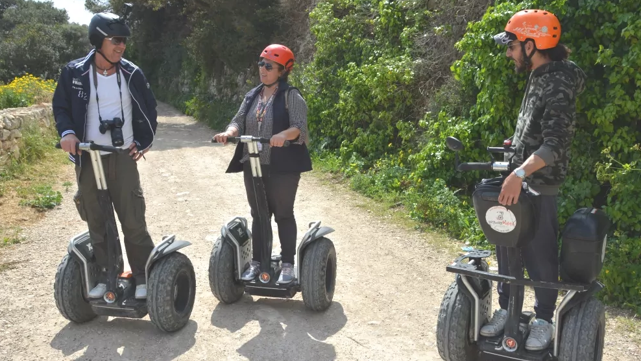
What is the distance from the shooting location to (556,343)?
3287 mm

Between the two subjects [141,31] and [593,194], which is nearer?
[593,194]

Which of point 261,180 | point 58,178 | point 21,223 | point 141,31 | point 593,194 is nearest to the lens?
point 261,180

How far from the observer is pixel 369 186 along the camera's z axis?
8892 mm

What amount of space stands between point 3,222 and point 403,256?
4.82 metres

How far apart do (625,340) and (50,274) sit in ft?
15.8

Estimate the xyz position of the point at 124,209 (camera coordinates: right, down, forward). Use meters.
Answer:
(-1.35, 0.20, 4.24)

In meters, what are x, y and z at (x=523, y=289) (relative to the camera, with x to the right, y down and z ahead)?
(1.15, 0.61, 3.40)

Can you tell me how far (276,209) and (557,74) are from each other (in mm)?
2248

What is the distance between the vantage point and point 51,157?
37.7 ft

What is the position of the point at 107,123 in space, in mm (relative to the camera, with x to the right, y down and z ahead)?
(-1381, -368, 4017)

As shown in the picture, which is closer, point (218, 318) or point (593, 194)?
point (218, 318)

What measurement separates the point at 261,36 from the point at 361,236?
13.1 metres

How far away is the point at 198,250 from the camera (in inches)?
247

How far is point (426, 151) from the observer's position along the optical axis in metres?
7.81

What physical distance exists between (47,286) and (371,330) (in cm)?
289

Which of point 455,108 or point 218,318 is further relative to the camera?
point 455,108

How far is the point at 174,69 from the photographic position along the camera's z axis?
1144 inches

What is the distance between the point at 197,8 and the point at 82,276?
1696cm

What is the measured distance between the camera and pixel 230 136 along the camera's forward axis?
4328mm

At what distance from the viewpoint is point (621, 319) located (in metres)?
4.36

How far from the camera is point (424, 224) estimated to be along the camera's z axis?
7.01 m

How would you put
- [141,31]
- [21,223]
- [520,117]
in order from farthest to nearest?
[141,31] > [21,223] > [520,117]
